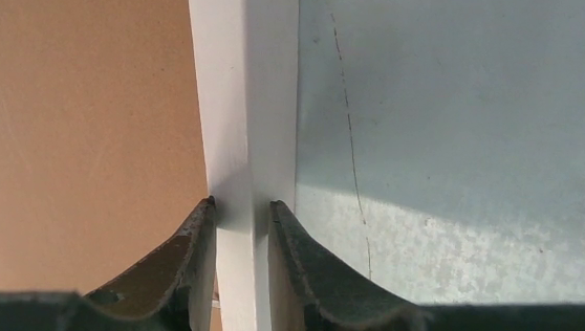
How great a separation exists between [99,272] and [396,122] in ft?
0.668

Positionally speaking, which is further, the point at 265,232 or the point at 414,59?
the point at 265,232

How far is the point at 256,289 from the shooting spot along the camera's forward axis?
0.153m

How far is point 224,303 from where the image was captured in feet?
0.540

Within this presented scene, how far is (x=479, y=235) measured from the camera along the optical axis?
0.132 meters

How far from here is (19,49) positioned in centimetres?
19.2

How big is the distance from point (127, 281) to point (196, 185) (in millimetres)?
92

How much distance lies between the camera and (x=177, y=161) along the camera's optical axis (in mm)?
168

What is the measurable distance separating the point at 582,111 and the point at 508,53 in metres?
0.020

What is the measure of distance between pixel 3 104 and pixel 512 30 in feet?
0.776

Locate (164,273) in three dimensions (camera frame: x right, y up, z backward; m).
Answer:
(-0.024, -0.020, -0.083)

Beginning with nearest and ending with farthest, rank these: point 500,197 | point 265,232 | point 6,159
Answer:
point 500,197
point 265,232
point 6,159

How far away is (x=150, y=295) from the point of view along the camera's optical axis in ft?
0.235

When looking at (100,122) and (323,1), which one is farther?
(100,122)

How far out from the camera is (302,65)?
13.5 cm

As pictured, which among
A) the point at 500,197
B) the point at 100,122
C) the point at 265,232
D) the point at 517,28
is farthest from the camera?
the point at 100,122

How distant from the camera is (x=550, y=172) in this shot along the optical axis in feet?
0.373

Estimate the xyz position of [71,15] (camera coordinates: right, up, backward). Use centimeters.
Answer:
(-8.3, 5.6, -16.0)

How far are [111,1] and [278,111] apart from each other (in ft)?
0.233

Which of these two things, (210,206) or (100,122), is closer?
(210,206)

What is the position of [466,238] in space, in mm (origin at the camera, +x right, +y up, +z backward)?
(49, -21, -135)

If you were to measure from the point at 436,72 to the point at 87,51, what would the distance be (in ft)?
0.411

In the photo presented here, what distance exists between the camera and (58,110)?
19.5 centimetres
